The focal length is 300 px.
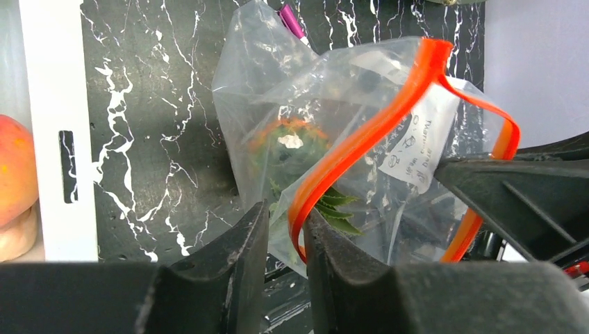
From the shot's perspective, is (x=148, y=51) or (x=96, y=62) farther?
(x=148, y=51)

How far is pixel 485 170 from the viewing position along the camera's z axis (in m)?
0.173

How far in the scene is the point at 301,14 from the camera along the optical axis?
0.381 meters

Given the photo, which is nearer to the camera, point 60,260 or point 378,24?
point 60,260

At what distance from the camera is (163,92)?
305 millimetres

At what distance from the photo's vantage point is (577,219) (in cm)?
16.8

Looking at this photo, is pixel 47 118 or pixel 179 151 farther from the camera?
pixel 179 151

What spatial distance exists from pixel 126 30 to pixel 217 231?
0.230 meters

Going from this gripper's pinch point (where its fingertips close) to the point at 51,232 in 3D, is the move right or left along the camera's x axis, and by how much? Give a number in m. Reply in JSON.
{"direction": "left", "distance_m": 0.119}

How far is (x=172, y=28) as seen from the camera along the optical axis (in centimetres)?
30.1

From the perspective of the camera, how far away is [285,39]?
0.368m

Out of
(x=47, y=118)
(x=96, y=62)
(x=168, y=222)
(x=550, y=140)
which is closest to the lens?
(x=47, y=118)

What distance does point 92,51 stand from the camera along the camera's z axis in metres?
0.267

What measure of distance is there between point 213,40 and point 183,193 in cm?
17.0

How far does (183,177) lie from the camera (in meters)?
0.328

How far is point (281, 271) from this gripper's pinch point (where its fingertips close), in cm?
29.9

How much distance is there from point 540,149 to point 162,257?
13.64 inches

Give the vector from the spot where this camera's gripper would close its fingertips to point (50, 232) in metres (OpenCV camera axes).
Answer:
(-0.120, 0.013, 0.002)

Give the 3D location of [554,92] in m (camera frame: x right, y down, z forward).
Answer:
(0.536, -0.157, 0.598)

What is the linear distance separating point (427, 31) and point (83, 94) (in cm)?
55.2

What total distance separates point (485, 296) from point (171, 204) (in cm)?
33.0

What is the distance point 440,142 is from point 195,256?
0.169 meters

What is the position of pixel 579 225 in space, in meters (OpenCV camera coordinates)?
(0.164, 0.032, 0.168)

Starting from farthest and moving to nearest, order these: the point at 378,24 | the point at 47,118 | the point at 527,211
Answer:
the point at 378,24
the point at 527,211
the point at 47,118

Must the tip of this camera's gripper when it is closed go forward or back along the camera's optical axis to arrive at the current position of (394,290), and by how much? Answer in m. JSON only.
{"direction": "back", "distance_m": 0.117}

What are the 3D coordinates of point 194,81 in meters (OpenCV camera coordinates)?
(-0.101, -0.095, 0.320)

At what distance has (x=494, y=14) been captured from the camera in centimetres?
64.8
